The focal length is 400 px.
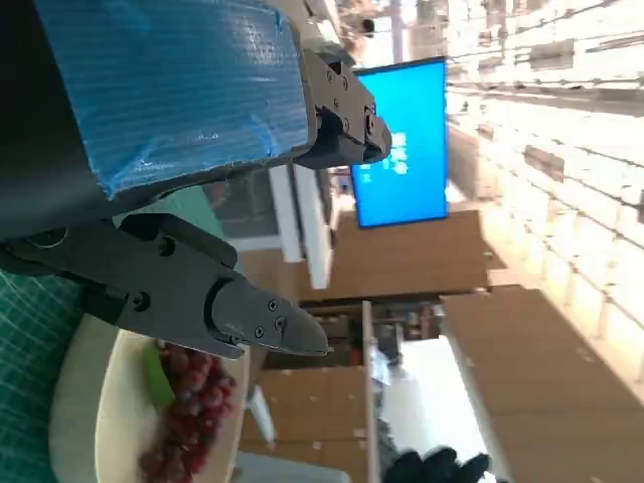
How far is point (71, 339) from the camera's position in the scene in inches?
10.44

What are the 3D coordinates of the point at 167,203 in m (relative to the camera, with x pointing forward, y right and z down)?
(0.417, -0.162, -0.043)

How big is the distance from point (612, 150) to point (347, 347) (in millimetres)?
2571

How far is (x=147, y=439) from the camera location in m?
0.335

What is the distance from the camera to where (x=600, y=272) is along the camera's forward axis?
320.0 cm

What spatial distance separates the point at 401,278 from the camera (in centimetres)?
310.6

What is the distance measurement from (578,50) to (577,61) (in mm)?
85

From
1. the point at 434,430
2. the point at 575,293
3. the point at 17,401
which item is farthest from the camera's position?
the point at 575,293

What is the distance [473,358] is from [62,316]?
2607 millimetres

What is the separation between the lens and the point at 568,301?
3.441 m

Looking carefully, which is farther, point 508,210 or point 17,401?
point 508,210

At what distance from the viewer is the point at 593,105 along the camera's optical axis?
311.7 centimetres

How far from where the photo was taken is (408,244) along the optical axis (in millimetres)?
3217

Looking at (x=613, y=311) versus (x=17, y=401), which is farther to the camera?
(x=613, y=311)

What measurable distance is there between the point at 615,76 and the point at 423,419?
288.7cm

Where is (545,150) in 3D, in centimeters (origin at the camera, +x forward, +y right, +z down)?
(380.4, 218.9, -91.1)

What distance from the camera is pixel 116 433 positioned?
0.976 ft

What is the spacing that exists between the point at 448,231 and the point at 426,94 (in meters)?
2.175

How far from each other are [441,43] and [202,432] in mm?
5516

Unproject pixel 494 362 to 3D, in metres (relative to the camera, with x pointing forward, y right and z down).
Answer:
(2.461, 1.091, 0.745)

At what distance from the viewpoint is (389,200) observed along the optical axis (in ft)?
4.738

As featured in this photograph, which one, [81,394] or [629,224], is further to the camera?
[629,224]

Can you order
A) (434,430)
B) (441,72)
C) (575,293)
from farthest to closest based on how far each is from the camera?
(575,293)
(434,430)
(441,72)
